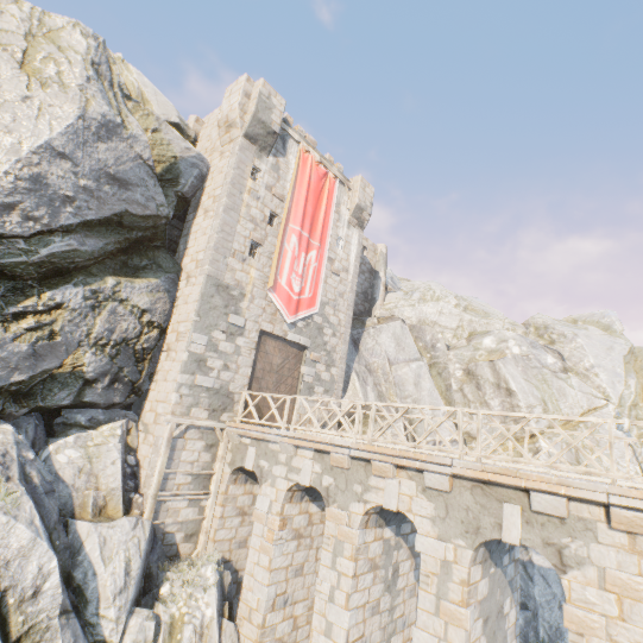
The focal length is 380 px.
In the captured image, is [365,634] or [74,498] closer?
[365,634]

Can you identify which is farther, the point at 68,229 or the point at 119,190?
the point at 119,190

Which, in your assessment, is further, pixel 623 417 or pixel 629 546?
pixel 623 417

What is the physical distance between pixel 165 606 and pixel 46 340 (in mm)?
8406

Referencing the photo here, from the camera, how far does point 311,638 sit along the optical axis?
33.3 feet

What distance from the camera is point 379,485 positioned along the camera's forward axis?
10.1 m

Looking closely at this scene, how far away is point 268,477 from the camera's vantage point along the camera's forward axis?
12.9 metres

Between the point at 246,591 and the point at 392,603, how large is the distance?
14.8 feet

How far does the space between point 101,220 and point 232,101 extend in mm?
8288

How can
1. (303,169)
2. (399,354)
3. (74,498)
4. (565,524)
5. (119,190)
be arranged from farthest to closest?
(399,354) > (303,169) > (119,190) > (74,498) > (565,524)

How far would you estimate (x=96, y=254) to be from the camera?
1310cm

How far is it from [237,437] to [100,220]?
878 centimetres

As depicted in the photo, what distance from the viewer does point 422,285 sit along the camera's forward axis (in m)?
32.5

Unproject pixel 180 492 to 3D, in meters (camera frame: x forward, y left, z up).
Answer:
(13.38, 4.78, -5.82)

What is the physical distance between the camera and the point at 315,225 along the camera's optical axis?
19.5 m

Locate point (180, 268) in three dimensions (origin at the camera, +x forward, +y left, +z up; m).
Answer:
(16.23, 5.85, 2.26)

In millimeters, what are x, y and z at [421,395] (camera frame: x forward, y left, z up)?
(23515, -6304, -4578)

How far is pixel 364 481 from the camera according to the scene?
10476 millimetres

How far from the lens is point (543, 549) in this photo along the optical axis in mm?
7366

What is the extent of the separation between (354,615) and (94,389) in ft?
33.6

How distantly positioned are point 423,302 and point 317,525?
1943 cm

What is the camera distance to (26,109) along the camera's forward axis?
1115 cm

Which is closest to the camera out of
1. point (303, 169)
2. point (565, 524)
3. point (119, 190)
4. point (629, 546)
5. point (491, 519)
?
point (629, 546)
